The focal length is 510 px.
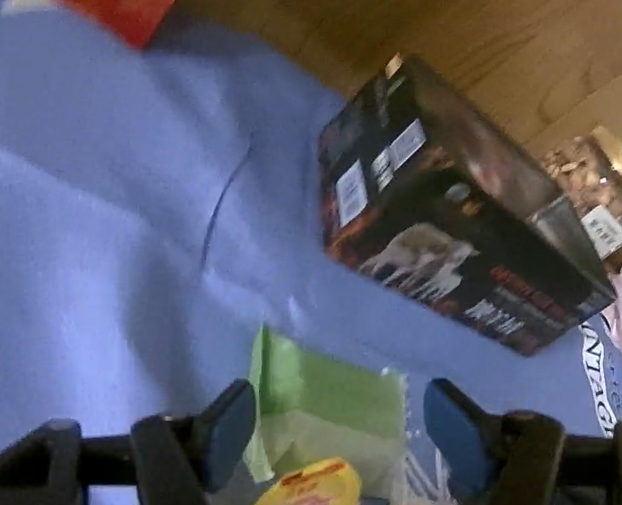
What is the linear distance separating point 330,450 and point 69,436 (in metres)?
0.112

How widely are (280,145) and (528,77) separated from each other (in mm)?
250

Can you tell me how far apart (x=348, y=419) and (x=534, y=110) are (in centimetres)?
36.4

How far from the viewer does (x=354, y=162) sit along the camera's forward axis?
0.282 meters

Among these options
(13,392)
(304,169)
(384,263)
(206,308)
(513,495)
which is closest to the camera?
(513,495)

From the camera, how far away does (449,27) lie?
0.374 metres

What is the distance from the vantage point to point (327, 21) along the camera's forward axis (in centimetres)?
37.4

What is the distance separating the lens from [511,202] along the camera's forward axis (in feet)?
0.850

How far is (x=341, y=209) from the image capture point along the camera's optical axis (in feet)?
0.895

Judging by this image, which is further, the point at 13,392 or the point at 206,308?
the point at 206,308

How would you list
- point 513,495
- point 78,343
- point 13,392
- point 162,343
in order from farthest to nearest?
point 162,343, point 78,343, point 13,392, point 513,495

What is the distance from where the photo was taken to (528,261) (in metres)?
0.273

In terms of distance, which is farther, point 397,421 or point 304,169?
point 304,169

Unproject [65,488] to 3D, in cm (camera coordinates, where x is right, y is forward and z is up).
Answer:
(-4.1, 7.0, -3.8)

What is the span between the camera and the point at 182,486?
7.7cm

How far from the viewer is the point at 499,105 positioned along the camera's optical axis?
0.427 metres

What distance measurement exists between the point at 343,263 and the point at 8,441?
187 millimetres

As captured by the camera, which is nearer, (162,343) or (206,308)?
(162,343)

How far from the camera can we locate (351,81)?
0.412 metres

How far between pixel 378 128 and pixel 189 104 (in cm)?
10.2

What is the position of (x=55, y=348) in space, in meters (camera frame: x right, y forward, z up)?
(-0.081, 0.146, -0.030)

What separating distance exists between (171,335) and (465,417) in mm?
112

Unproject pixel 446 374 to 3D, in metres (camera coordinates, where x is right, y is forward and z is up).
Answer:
(0.075, 0.272, -0.067)
